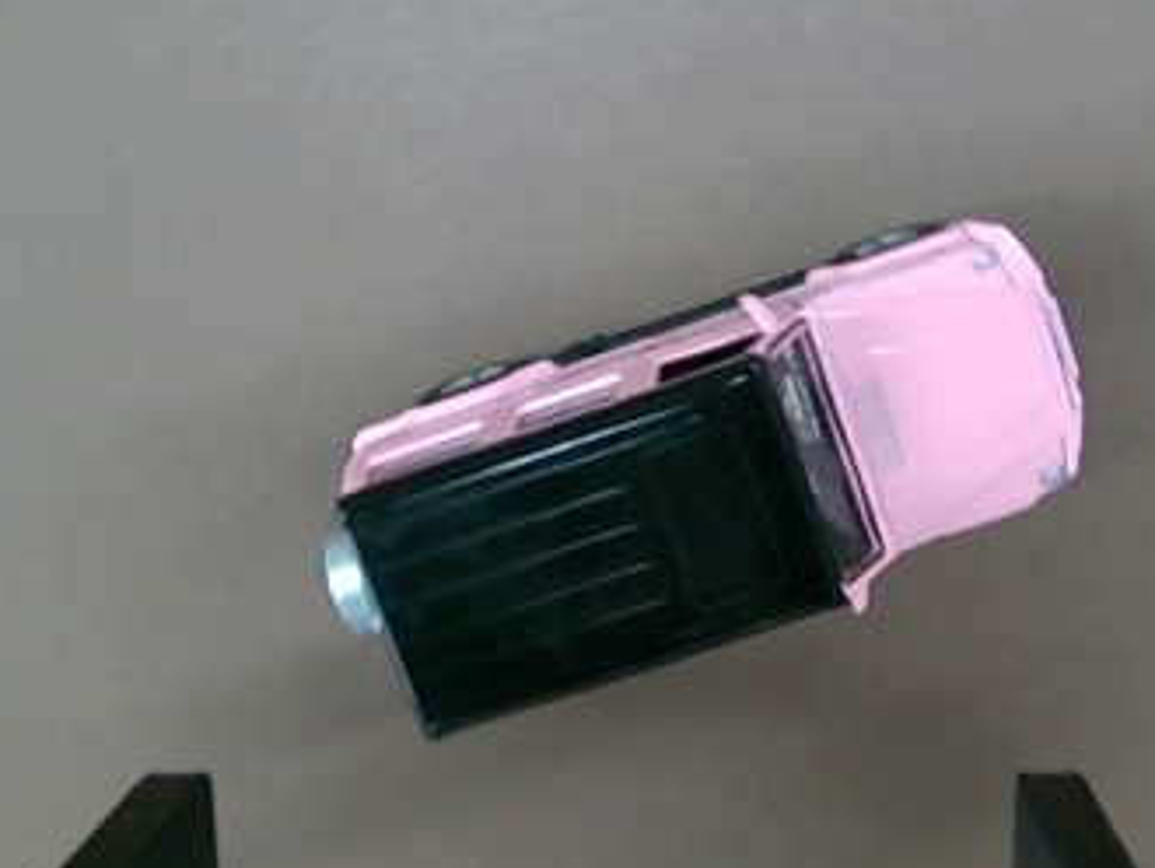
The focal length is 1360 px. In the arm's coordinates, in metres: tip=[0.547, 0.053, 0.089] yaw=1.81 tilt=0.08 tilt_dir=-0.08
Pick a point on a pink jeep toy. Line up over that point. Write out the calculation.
Pink jeep toy: pixel (596, 512)
Where the gripper would land: (646, 625)
Error right in the picture ≈ -0.008 m
Error up in the picture ≈ 0.019 m
Picture right, in the arm's axes = (cos(yaw), sin(yaw)) = (cos(1.81), sin(1.81)) = (-0.237, 0.972)
Picture up, in the arm's axes = (-sin(yaw), cos(yaw)) = (-0.972, -0.237)
Move = error right × picture right + error up × picture up = -0.008 × (-0.237, 0.972) + 0.019 × (-0.972, -0.237) = (-0.017, -0.012) m
New position = tip + move = (0.547, 0.053) + (-0.017, -0.012) = (0.530, 0.041) m
Length of the move = √((-0.017)² + (-0.012)²) = 0.021 m
Lined up to begin with (within 0.02 m)? 0.021 ≥ 0.02, so no
